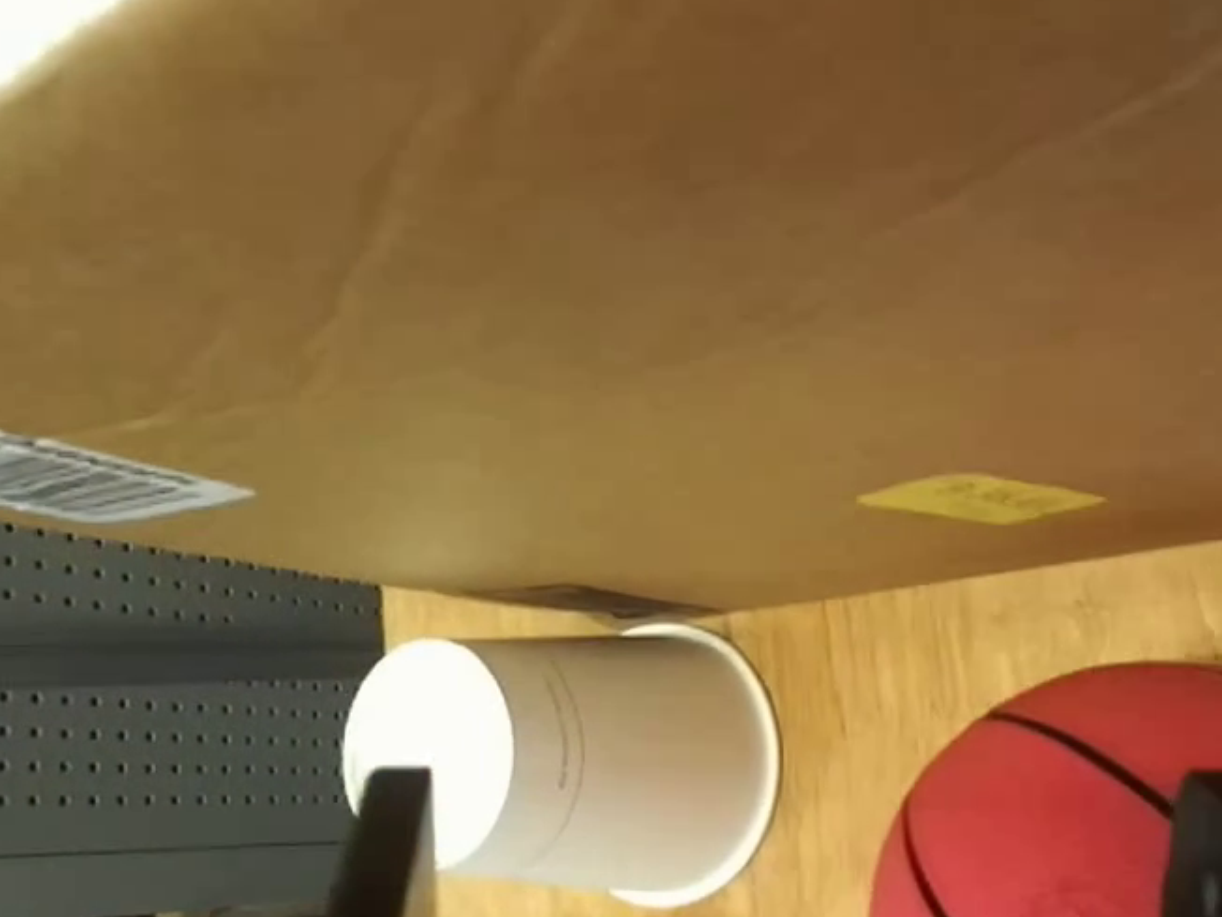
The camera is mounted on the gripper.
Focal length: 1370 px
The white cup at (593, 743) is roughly 66 mm across.
